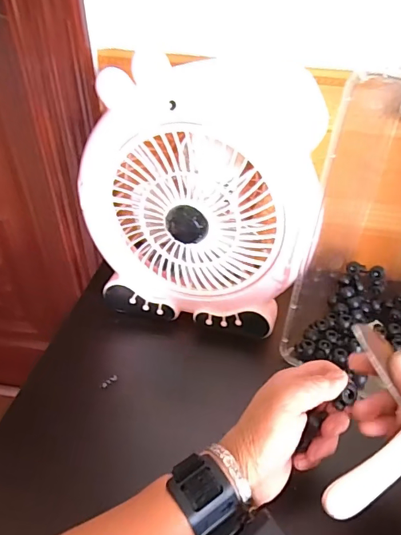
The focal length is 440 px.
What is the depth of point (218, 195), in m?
0.403
